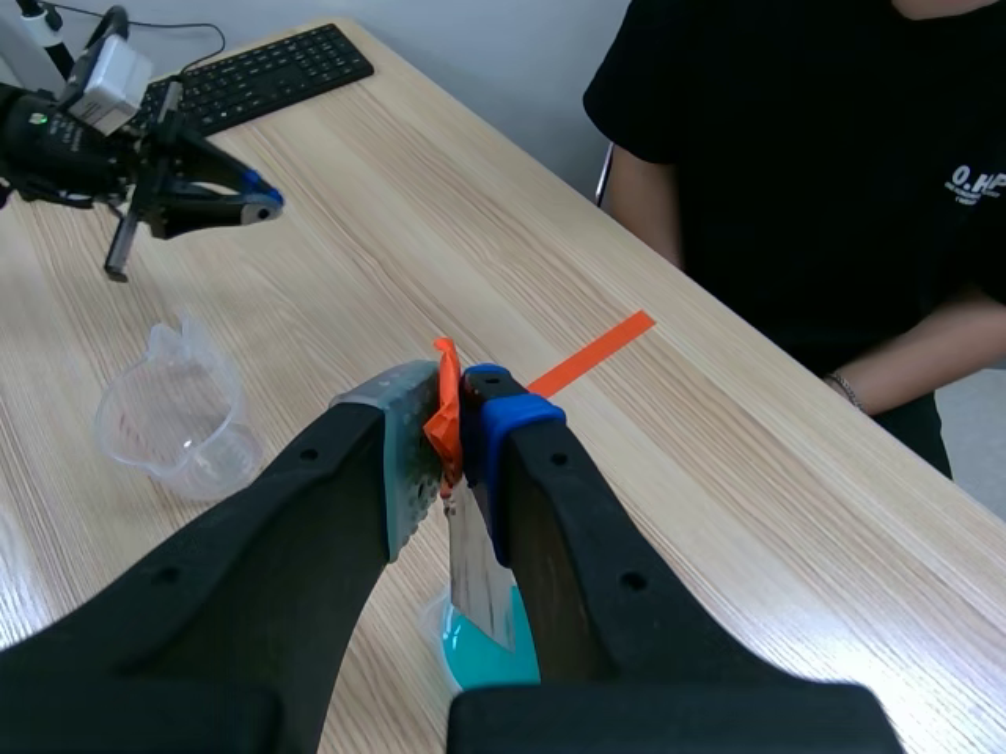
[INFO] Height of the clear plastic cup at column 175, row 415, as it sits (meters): 0.088
